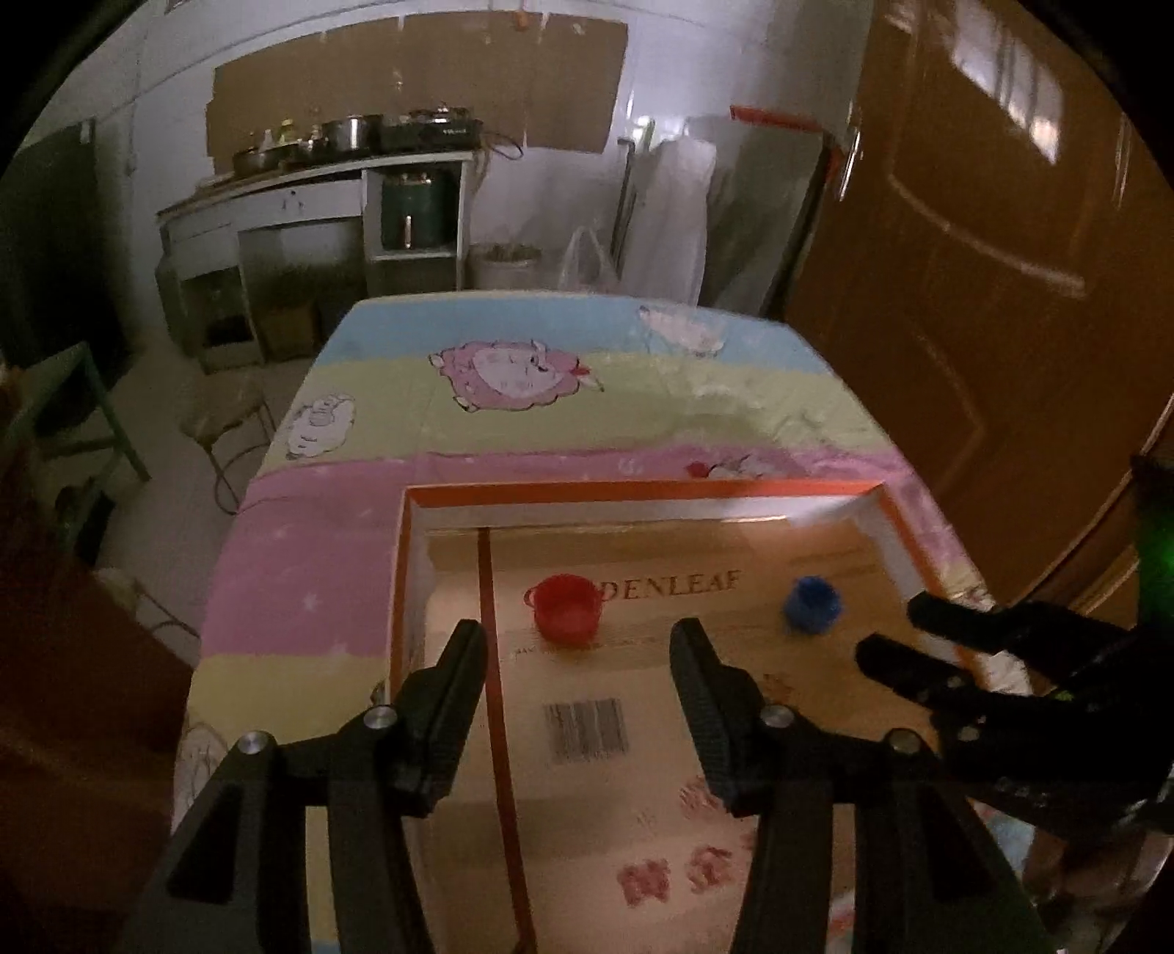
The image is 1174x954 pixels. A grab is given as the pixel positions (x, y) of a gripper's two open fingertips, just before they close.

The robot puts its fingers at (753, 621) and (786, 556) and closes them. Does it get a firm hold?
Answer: No

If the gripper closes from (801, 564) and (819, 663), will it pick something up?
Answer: Yes

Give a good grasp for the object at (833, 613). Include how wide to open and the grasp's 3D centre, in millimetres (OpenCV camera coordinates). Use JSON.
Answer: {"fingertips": [[770, 636], [841, 589]], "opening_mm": 65, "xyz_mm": [122, 53, 216]}

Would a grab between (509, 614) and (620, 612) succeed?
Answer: Yes

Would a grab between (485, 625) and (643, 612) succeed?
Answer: Yes

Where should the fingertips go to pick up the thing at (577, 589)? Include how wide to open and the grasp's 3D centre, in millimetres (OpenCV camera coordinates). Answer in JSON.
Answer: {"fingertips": [[509, 602], [624, 626]], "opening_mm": 53, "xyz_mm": [-7, 46, 200]}

